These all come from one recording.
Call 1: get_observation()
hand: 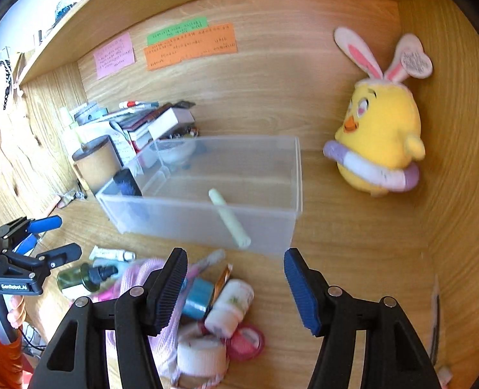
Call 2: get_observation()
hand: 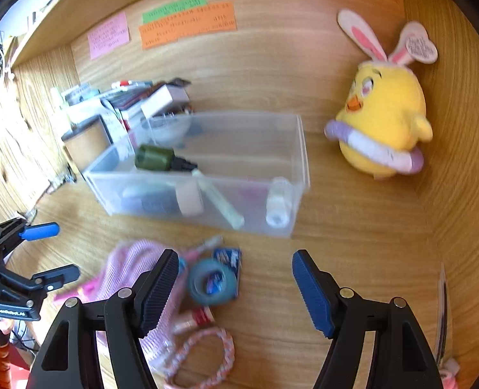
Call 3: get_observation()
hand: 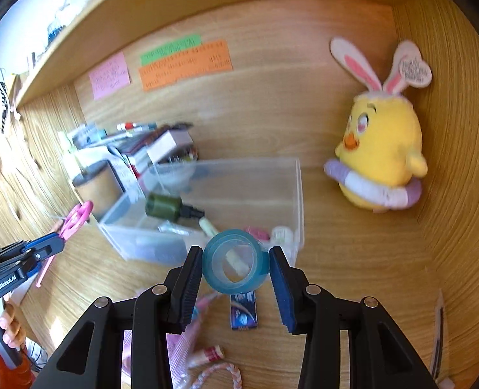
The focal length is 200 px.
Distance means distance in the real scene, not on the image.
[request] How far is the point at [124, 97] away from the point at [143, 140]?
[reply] 15.1 cm.
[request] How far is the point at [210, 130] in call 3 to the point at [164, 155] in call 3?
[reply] 11.0 cm.
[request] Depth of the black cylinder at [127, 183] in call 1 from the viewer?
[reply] 22.0 cm.
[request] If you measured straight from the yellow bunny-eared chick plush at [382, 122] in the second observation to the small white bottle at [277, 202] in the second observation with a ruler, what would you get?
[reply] 17.1 cm.
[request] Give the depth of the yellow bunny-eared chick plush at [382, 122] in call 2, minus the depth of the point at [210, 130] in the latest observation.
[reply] -21.4 cm.
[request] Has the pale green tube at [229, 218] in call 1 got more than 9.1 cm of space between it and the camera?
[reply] Yes.
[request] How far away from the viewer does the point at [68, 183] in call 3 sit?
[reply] 39.9 cm.
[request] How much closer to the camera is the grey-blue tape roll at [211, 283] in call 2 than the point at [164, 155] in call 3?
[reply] 20.9 cm.
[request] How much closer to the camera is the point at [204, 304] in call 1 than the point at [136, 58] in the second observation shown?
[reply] 17.9 cm.
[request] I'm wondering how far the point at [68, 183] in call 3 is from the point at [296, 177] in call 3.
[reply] 57.1 cm.
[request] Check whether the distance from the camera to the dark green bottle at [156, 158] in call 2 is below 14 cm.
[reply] No.
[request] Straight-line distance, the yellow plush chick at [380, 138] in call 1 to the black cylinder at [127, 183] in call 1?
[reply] 32.1 cm.
